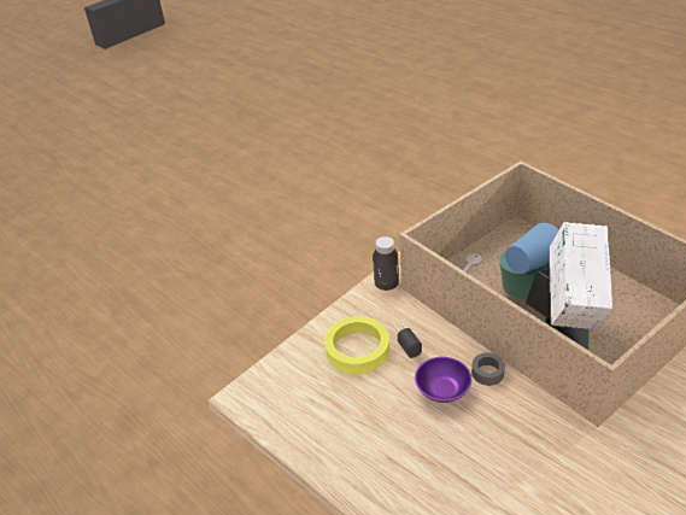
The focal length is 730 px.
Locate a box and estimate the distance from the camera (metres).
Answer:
(580, 276), 1.000 metres

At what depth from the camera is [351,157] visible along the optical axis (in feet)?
9.045

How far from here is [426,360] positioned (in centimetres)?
113.1

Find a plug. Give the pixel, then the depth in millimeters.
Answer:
[409,341], 1121 millimeters

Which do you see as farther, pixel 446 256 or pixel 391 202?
pixel 391 202

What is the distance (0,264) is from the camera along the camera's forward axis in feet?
7.913

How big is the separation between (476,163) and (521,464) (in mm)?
1816

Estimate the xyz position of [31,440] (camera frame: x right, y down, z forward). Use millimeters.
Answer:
(-791, 466, 1851)

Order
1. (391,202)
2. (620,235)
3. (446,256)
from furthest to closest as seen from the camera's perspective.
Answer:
(391,202), (446,256), (620,235)

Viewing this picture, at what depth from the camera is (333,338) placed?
115.1 centimetres

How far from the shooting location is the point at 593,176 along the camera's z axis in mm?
2548

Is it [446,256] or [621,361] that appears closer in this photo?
[621,361]

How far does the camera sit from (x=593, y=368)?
96.3 centimetres

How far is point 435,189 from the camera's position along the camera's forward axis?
2556 mm

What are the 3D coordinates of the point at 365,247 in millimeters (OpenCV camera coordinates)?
(74, -31, 2341)

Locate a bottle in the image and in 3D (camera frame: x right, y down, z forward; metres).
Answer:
(386, 264), at (0.073, 0.012, 1.220)

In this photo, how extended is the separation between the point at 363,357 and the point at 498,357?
204 mm

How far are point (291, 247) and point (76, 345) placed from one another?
28.21 inches

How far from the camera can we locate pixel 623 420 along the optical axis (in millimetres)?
1019

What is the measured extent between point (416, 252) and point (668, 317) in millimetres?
382
